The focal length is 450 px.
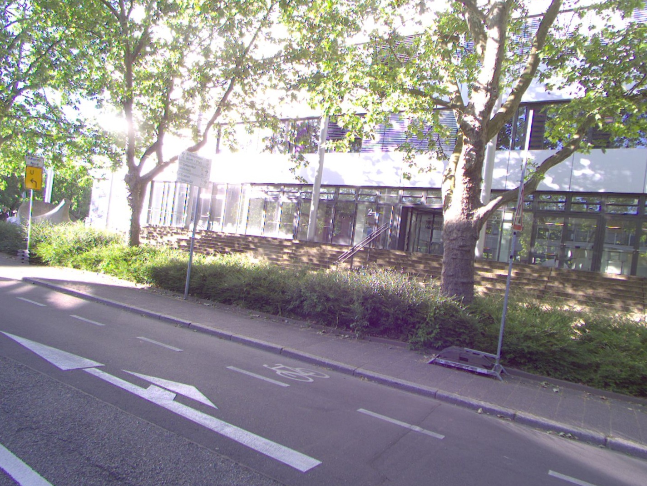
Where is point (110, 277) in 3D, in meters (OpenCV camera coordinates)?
(-6.32, 0.99, 13.21)

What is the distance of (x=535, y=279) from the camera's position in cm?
1441

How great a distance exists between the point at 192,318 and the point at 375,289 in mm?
3777

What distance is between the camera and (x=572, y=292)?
13571mm

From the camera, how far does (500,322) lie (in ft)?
27.6

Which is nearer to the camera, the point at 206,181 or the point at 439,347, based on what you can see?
the point at 439,347

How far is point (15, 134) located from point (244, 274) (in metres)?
15.6

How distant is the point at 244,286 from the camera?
1075 cm

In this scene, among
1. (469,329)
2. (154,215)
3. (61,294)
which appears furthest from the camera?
(154,215)

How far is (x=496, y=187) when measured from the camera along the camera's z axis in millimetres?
20165

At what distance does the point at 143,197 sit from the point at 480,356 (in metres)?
11.3

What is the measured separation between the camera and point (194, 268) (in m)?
12.2

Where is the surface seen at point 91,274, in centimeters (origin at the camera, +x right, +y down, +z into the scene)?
(-716, 94, 1373)

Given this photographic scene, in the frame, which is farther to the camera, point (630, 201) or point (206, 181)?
point (630, 201)

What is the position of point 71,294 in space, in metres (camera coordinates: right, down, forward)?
(-6.05, 1.18, 10.68)

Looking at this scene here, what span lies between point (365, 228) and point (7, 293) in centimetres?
1782

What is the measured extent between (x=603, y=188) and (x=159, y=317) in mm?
17457

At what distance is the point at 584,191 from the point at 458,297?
13013 mm

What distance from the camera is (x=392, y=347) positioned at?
8230 mm

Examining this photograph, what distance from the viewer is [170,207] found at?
32866 millimetres

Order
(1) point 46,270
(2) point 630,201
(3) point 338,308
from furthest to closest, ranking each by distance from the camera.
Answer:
(2) point 630,201 > (1) point 46,270 > (3) point 338,308

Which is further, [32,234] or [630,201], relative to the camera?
[630,201]

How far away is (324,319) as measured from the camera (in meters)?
9.40
